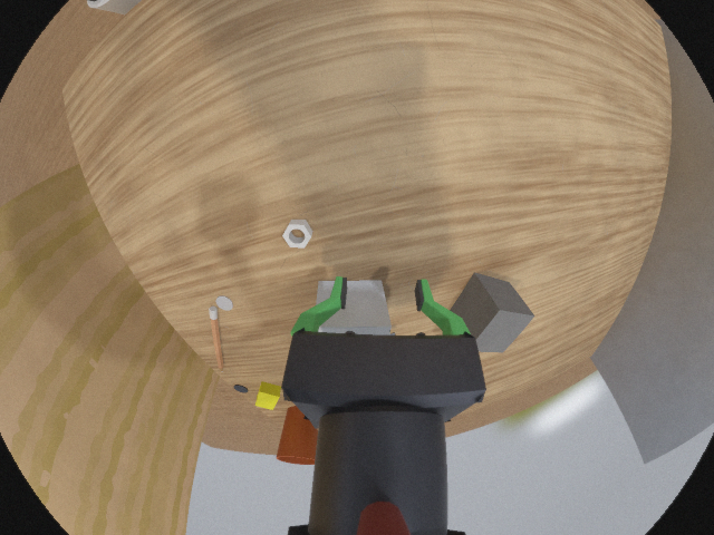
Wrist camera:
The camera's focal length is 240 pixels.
* **the cup at (297, 439) camera depth:** 30 cm.
* **point (266, 134) camera depth:** 14 cm.
* **the coin at (224, 302) camera depth:** 22 cm.
* **the block at (492, 312) camera depth:** 18 cm.
* **the cube at (358, 309) camera depth:** 19 cm.
